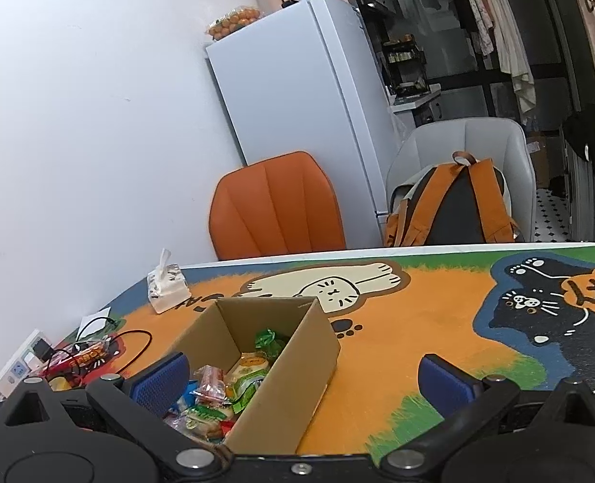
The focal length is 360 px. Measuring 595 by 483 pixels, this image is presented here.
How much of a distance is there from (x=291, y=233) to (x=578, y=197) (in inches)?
56.94

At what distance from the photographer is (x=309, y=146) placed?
1300mm

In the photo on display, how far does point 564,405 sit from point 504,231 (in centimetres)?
78.7

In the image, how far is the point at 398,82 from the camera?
297.8cm

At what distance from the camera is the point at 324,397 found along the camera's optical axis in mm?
380

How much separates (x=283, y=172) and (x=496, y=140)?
2.429 feet

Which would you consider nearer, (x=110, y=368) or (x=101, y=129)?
(x=110, y=368)

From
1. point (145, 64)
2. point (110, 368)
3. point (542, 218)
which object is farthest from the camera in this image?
point (542, 218)

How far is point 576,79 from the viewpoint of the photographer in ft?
6.77

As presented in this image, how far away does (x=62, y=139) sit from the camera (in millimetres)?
835

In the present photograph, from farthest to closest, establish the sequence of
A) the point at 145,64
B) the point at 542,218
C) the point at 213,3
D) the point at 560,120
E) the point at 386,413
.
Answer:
1. the point at 560,120
2. the point at 542,218
3. the point at 213,3
4. the point at 145,64
5. the point at 386,413

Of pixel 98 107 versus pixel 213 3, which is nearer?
pixel 98 107

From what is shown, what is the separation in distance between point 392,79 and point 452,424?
3.36 metres

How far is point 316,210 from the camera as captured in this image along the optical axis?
1.25 meters

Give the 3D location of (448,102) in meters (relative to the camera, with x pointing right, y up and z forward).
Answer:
(1.360, 1.287, 2.894)

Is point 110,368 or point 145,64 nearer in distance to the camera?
point 110,368

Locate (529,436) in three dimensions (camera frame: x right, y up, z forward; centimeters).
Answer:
(4.5, -3.7, 5.1)

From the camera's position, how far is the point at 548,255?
0.47 m

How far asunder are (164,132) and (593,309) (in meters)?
1.25

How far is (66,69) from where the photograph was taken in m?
0.83

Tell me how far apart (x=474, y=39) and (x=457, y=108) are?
891 mm

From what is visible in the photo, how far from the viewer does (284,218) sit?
4.324ft

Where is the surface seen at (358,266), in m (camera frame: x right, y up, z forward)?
(0.111, -0.045, 0.650)
